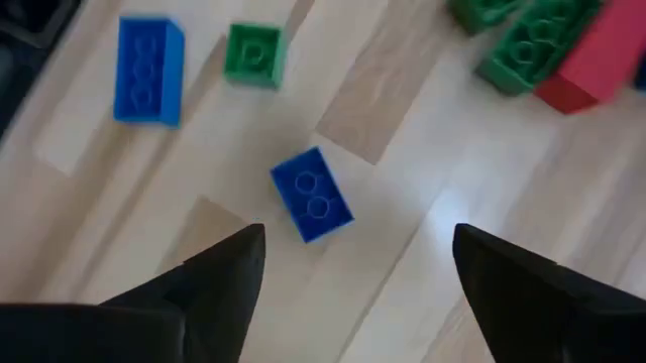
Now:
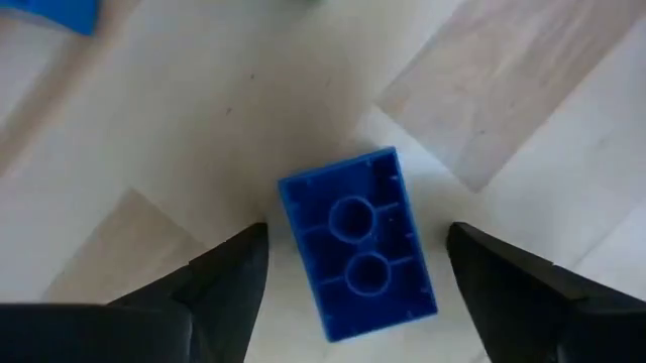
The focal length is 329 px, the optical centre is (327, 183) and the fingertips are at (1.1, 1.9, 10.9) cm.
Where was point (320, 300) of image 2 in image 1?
[298, 224]
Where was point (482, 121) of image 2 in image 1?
[369, 130]
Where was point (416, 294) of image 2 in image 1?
[343, 215]
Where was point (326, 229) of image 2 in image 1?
[295, 188]
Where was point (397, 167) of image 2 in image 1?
[320, 154]
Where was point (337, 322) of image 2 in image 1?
[307, 233]
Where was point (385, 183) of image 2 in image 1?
[317, 163]
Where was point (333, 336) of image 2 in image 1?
[306, 239]
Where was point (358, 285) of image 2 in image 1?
[314, 213]
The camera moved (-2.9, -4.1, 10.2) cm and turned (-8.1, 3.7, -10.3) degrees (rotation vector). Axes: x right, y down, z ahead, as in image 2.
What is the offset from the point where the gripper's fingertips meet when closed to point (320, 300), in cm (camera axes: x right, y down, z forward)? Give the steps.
In image 1: (298, 224)
Lens distortion: small
With the camera's turn undone = (298, 224) rotated by (8.1, -3.7, 10.3) degrees = (274, 170)
Disparity in y = 170 - 300 = -130 px
Pixels from centre = 170 - 183 = -13 px
Depth = (focal length * move down - pixels from centre * move ahead) / disparity = (329 * (-4.1) - (-13) * 10.2) / (-130) = (-1348.9 - (-132.6)) / (-130) = -1216.3 / (-130) = 9.4 cm
Right of the camera = (x - centre x) * depth / focal length = (320 - 327) * 9.4 / 329 = -0.2 cm
Down from the camera = (y - centre y) * depth / focal length = (300 - 183) * 9.4 / 329 = 3.3 cm
From the fingertips = (right, down, depth) - fingertips = (-0.2, 3.3, 9.4) - (1.1, 1.9, 10.9) = (-1.3, 1.4, -1.5) cm
Would the fingertips close on that exact spot? yes
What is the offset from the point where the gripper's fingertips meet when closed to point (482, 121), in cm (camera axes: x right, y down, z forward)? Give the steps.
In image 1: (369, 130)
Lens distortion: small
With the camera's turn undone = (369, 130) rotated by (8.1, -3.7, 10.3) degrees = (362, 88)
Disparity in x = 362 - 482 = -120 px
Pixels from centre = 362 - 327 = 35 px
Depth = (focal length * move right - pixels from centre * move ahead) / disparity = (329 * (-2.9) - 35 * 10.2) / (-120) = (-954.1 - 357) / (-120) = -1311.1 / (-120) = 10.9 cm
Right of the camera = (x - centre x) * depth / focal length = (482 - 327) * 10.9 / 329 = 5.1 cm
Down from the camera = (y - centre y) * depth / focal length = (121 - 183) * 10.9 / 329 = -2.1 cm
From the fingertips = (right, down, depth) - fingertips = (5.1, -2.1, 10.9) - (1.1, 1.9, 10.9) = (4.0, -4.0, 0.0) cm
Would the fingertips close on that exact spot? no
